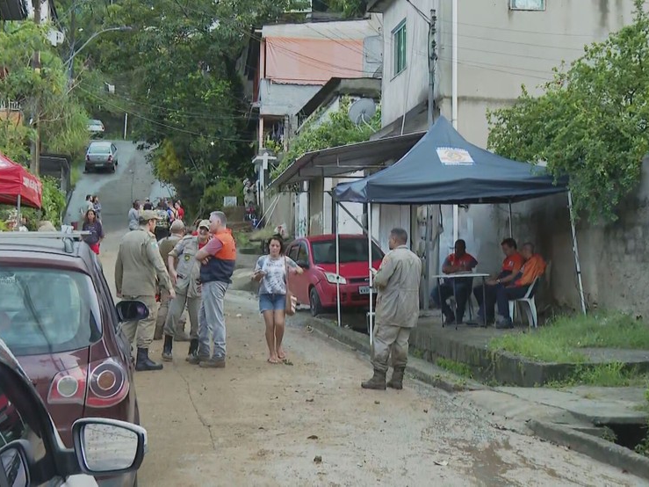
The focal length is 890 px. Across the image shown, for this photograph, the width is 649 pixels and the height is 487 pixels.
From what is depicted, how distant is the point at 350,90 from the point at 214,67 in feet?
45.0

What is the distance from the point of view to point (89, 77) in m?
44.1

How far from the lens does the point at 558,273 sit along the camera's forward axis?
49.3ft

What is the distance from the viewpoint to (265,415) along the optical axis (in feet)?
28.9

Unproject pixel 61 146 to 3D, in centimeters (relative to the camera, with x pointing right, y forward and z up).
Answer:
(-796, 2673, 293)

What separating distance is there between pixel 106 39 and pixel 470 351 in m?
37.1

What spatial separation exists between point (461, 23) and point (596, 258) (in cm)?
643

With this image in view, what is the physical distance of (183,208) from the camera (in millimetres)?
41342

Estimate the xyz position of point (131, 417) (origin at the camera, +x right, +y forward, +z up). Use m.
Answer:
(-1.12, 5.12, -1.01)

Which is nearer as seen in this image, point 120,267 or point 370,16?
point 120,267

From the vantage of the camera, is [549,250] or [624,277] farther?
[549,250]

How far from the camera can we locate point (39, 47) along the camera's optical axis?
23.8 metres

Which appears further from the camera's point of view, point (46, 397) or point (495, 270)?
point (495, 270)

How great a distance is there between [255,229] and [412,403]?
2730 centimetres

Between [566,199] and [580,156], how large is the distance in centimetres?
219

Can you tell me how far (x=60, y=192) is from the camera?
30.8 metres

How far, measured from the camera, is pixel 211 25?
38.8 meters

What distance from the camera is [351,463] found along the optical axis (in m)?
7.07

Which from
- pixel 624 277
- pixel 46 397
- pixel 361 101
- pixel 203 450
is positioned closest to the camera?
pixel 46 397

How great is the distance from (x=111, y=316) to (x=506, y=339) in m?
7.24

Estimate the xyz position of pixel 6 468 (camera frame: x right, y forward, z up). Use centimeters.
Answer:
(-81, 224, -57)

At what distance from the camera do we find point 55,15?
4961 centimetres

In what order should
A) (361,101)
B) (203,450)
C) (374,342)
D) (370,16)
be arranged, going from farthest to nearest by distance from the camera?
1. (370,16)
2. (361,101)
3. (374,342)
4. (203,450)
